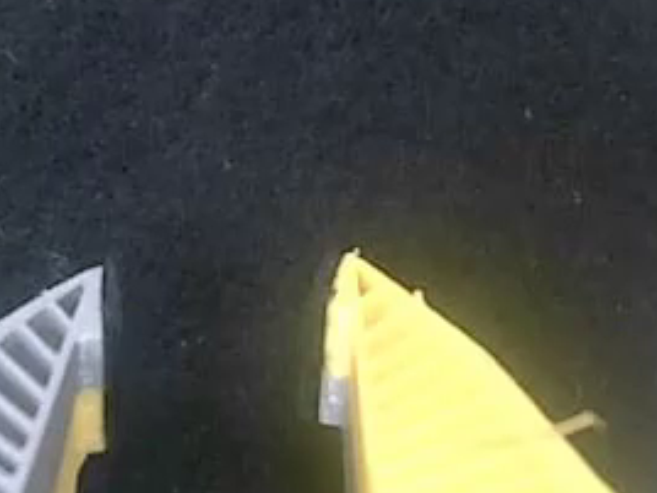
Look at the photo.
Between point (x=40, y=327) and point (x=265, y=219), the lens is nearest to point (x=40, y=327).
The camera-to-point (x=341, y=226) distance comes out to 6.2 inches.
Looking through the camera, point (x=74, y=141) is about 5.9 inches away.
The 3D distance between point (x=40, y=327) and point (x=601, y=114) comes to 3.6 inches.
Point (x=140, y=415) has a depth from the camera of 5.9 inches.
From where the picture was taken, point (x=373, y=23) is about 6.3 inches away.
